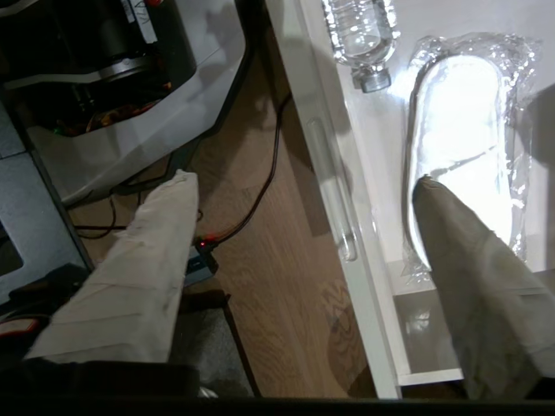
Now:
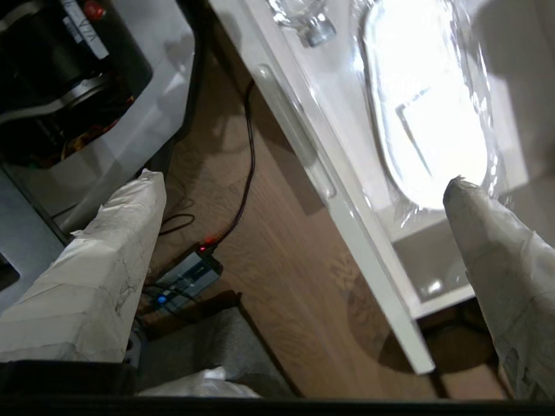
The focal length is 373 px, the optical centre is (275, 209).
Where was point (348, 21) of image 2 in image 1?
[405, 74]
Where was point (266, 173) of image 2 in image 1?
[283, 187]
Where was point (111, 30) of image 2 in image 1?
[164, 18]
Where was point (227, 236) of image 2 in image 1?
[230, 237]
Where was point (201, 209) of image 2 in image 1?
[210, 206]
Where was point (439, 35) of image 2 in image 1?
[493, 109]
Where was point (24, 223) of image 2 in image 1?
[39, 212]
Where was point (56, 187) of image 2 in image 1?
[75, 157]
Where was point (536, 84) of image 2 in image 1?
out of view
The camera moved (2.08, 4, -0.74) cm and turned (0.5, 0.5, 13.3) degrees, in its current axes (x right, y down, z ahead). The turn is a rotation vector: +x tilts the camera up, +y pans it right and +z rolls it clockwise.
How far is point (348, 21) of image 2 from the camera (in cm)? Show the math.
In image 1: (405, 74)
Lens distortion: small
Without the rotation = (405, 74) rotated by (-0.5, -0.5, -13.3) degrees = (367, 52)
Shift in y = 52 - 21 = 31 px
Pixels from centre = 52 - 209 = -157 px
Depth = (focal length * move down - pixels from centre * move ahead) / shift = (373 * 4 - (-157) * (-0.74)) / 31 = (1492 - 116.18) / 31 = 1375.82 / 31 = 44.4 cm
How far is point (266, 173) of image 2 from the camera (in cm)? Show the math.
In image 1: (283, 187)
Lens distortion: small
Without the rotation = (283, 187) rotated by (-0.5, -0.5, -13.3) degrees = (275, 189)
Shift in y = 189 - 173 = 16 px
Pixels from centre = 189 - 209 = -20 px
Depth = (focal length * move down - pixels from centre * move ahead) / shift = (373 * 4 - (-20) * (-0.74)) / 16 = (1492 - 14.8) / 16 = 1477.2 / 16 = 92.3 cm
